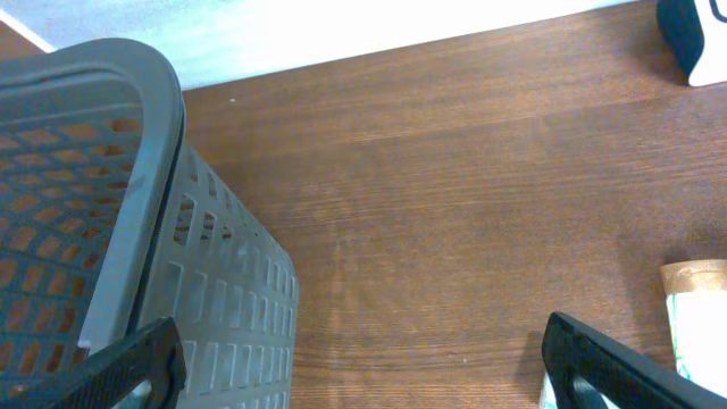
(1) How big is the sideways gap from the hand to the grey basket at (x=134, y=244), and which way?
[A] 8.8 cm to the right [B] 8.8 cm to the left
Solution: B
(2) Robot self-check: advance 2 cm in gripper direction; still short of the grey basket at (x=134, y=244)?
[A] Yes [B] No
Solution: A
